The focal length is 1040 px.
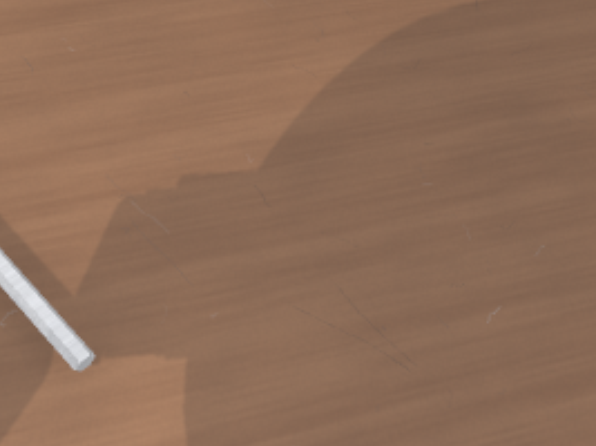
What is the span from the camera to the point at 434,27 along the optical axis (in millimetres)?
258

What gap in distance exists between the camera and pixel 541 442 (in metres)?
0.197

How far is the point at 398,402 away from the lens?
0.648 feet

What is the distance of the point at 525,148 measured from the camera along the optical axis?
9.41 inches

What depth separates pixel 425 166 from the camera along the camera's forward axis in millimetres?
232

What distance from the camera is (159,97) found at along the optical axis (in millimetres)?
234

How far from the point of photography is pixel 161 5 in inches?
9.88

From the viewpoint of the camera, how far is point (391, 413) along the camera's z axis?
196 millimetres

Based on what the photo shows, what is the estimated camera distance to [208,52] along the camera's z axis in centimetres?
24.4
